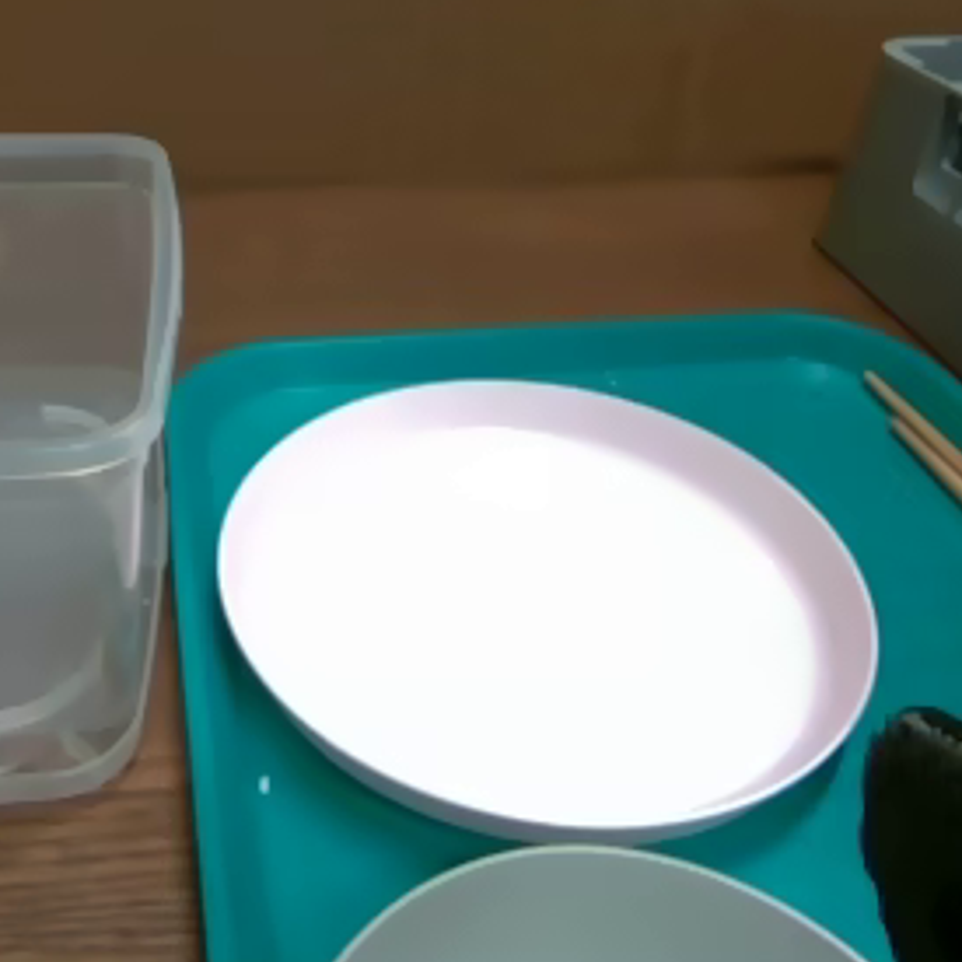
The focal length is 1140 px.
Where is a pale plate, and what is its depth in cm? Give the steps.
Pixel: (547, 599)
Opposite edges: (225, 612), (872, 612)
Size in pixels = 872 - 225 = 647 px
Physical size ~ 18.1 cm
Distance = focal length * physical size / size in pixels = 1140 * 18.1 / 647 = 31.9 cm
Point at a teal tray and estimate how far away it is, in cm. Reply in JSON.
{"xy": [313, 851], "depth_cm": 27.0}
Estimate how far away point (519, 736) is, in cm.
29.8
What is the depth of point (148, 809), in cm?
27.9
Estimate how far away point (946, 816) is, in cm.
8.4
